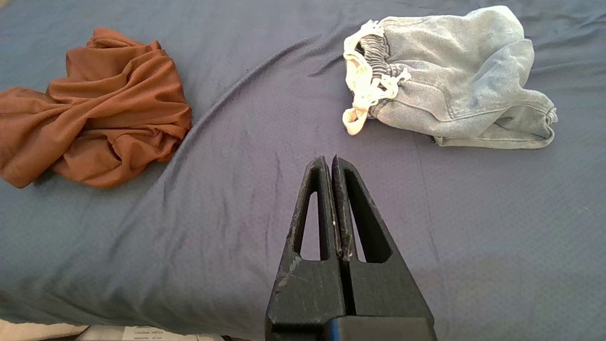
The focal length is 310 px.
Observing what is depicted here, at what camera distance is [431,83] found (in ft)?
1.160

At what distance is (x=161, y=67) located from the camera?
44.0 centimetres

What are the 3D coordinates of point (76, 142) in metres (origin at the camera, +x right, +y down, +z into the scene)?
(-0.297, -0.038, 0.391)

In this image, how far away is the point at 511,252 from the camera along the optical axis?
12.19 inches

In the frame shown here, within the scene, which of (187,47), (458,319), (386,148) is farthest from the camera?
(187,47)

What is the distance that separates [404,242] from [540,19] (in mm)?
477

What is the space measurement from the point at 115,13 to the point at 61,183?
40.0 centimetres

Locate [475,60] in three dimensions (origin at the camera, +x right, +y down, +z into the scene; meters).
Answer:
(0.210, -0.136, 0.367)

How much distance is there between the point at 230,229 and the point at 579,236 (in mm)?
377

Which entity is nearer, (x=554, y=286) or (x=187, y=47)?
(x=554, y=286)

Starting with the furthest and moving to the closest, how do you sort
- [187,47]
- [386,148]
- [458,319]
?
[187,47], [386,148], [458,319]

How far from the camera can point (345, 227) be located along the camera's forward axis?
9.2 cm

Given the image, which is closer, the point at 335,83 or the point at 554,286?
the point at 554,286

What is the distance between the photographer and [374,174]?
37.7cm

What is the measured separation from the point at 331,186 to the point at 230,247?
0.273m

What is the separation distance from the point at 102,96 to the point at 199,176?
167mm

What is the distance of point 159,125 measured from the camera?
1.338 ft

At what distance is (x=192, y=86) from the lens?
495mm

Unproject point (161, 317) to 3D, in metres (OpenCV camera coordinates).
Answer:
(-0.173, 0.177, 0.365)

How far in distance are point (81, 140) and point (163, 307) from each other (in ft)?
0.787

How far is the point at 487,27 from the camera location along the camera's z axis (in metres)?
0.375

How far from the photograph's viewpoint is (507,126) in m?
0.338

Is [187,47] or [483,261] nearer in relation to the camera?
[483,261]
